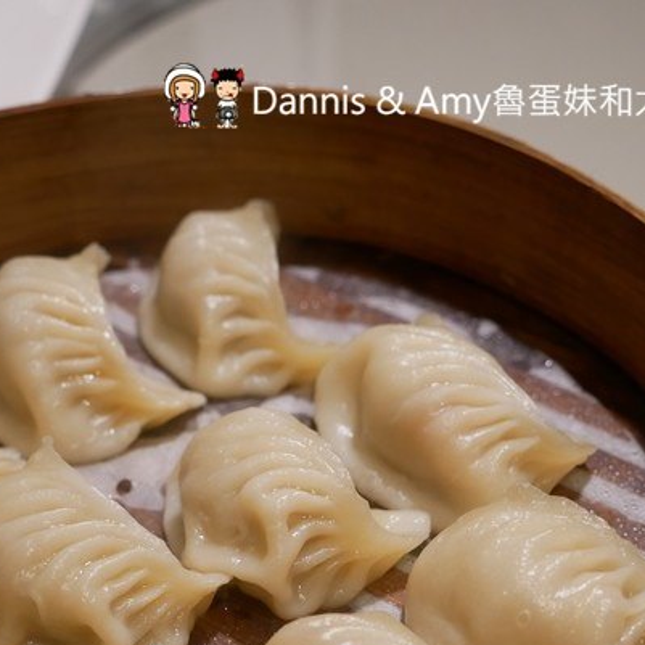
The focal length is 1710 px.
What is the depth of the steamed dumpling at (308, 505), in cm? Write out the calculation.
Edge pixels: (190, 438), (380, 578)
True size: about 5.4 cm
Size in pixels = sqrt((380 - 190)^2 + (578 - 438)^2) = 236 px
Distance from the camera = focal length * true size / size in pixels = 1710 * 5.4 / 236 = 39.1 cm
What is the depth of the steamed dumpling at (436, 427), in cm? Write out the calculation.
Edge pixels: (369, 328), (547, 492)
True size: about 5.9 cm
Size in pixels = sqrt((547 - 369)^2 + (492 - 328)^2) = 242 px
Distance from the camera = focal length * true size / size in pixels = 1710 * 5.9 / 242 = 41.7 cm
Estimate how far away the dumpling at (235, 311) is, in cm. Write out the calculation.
Edge pixels: (251, 200), (251, 396)
True size: about 5.2 cm
Size in pixels = 396 - 200 = 196 px
Distance from the camera = focal length * true size / size in pixels = 1710 * 5.2 / 196 = 45.4 cm
